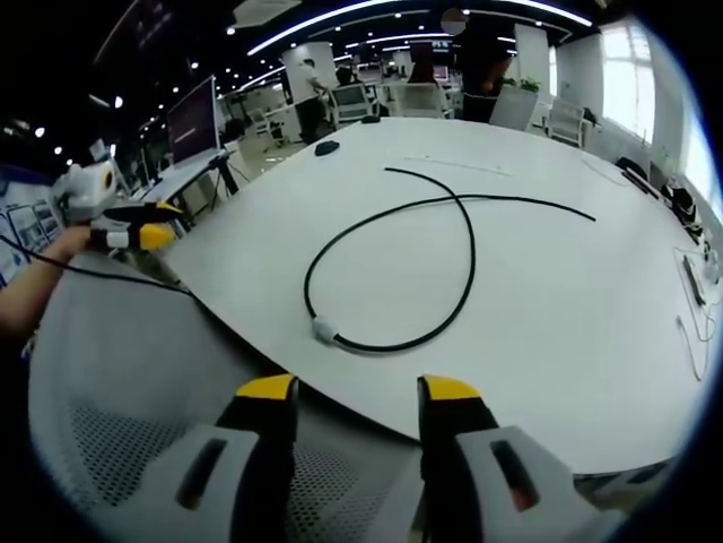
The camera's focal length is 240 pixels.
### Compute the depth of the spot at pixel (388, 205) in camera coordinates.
422 mm

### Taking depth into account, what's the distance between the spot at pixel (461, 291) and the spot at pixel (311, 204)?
349 mm

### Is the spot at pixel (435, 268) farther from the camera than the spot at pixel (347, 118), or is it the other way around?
the spot at pixel (347, 118)

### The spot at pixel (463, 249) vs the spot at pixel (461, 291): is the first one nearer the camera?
no

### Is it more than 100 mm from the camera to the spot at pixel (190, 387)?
yes

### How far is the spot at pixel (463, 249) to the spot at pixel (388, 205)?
170 mm

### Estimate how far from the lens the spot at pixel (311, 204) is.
477 mm

